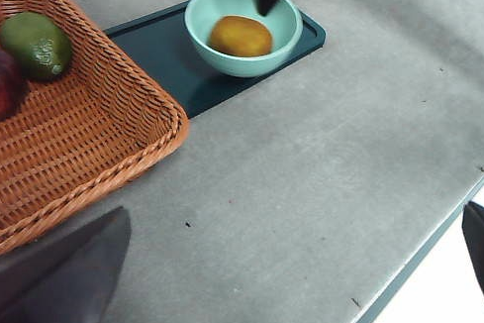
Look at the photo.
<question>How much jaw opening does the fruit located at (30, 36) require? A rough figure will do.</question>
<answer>0.05 m.</answer>
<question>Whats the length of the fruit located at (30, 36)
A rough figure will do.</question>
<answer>0.07 m.</answer>
